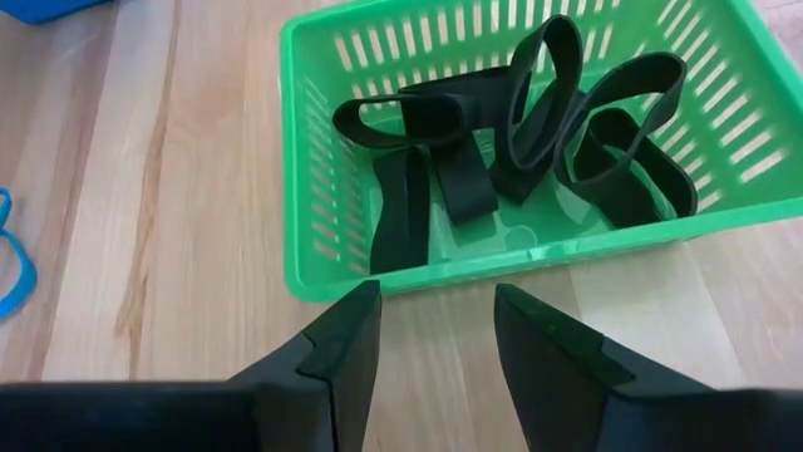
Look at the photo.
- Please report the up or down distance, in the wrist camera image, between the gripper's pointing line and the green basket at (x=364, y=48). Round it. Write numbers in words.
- seven centimetres up
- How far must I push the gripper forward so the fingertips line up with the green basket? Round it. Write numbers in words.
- nine centimetres
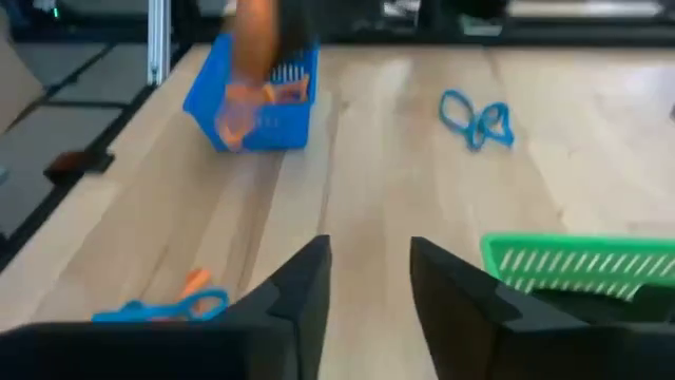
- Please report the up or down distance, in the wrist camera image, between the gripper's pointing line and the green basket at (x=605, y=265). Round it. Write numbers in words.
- five centimetres down
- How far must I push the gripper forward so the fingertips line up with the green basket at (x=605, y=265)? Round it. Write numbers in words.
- seven centimetres
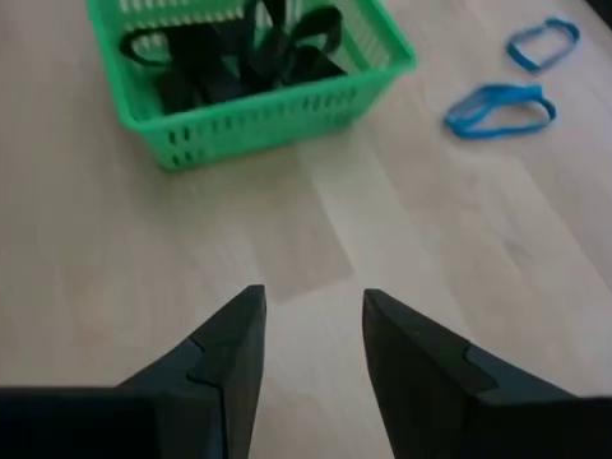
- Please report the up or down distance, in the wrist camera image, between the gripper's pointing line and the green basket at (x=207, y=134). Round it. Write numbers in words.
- three centimetres up
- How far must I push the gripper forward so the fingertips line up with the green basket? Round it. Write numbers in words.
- eleven centimetres
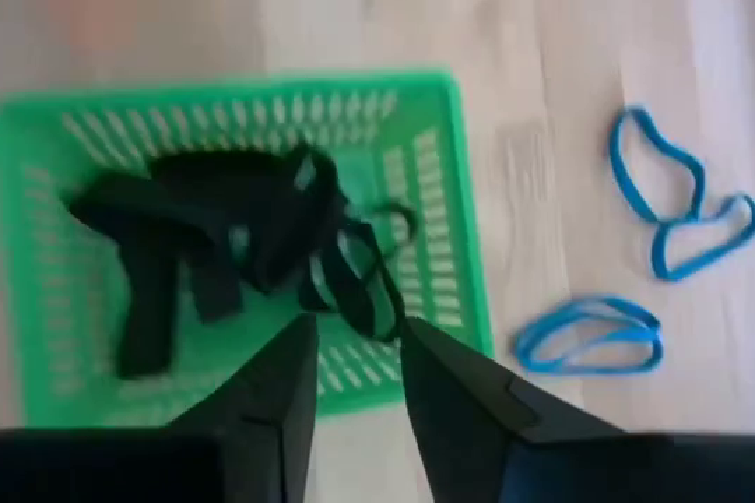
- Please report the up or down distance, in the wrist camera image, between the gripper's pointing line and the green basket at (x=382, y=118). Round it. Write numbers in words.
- four centimetres up
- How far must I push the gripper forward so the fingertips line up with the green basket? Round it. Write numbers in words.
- nine centimetres
